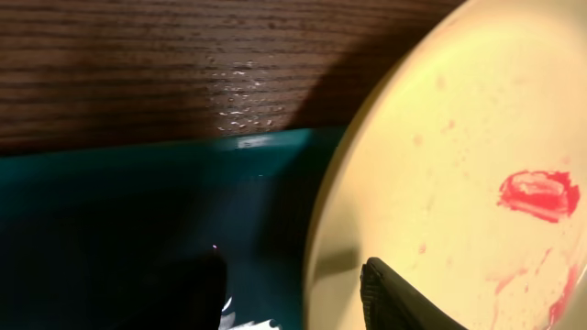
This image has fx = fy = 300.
Where along the depth axis is the surface at (492, 50), counting from the camera? Round it. Say it as you would aloud.
Answer: ten centimetres
Depth estimate for the surface at (224, 194), please. Round it. Say it as you would aloud.
Answer: nine centimetres
For this image, is the camera closer to the surface at (105, 63) or not, when compared with the surface at (331, 137)?
Answer: yes
Find the depth of the surface at (554, 297). Round it. Say it as you would aloud.
Answer: fifteen centimetres
Checking: how far is the surface at (112, 50) from my camera right now? Round it. Say it as you would aloud.
Answer: eight centimetres
